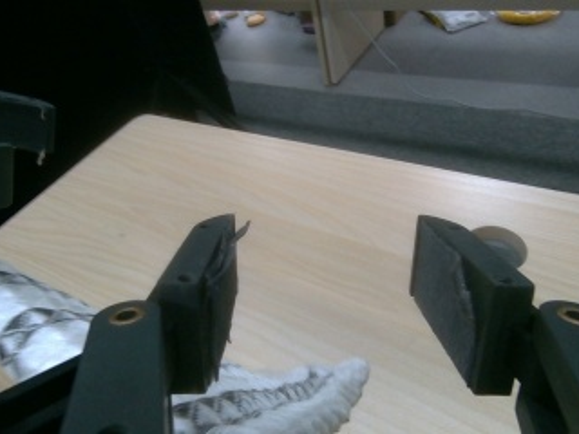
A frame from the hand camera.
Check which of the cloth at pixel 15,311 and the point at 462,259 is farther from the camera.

cloth at pixel 15,311

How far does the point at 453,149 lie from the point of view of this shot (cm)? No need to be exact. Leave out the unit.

137

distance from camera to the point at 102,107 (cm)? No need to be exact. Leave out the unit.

128

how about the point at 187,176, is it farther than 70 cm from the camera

No.

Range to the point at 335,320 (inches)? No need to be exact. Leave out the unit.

13

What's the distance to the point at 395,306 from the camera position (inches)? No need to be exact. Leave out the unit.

12

